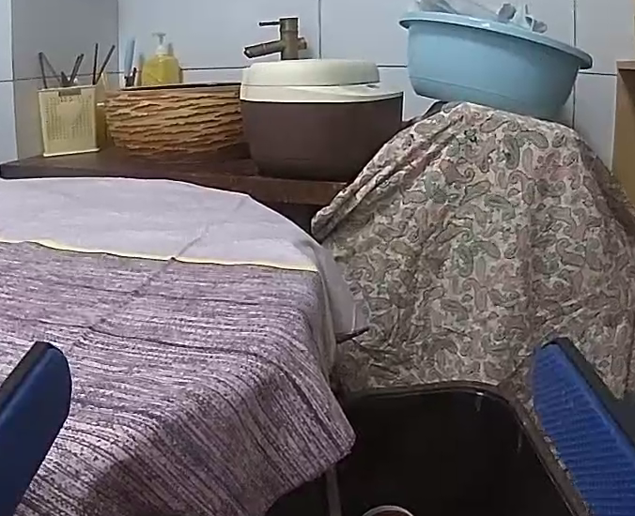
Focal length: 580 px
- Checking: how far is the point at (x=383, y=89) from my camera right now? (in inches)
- It's about 37.1 in away.
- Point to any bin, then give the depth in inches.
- (x=450, y=511), 25.3 in
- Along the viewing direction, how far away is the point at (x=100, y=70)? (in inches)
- 54.7 in from the camera.
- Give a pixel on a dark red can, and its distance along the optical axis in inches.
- I don't see the dark red can anywhere in the frame.
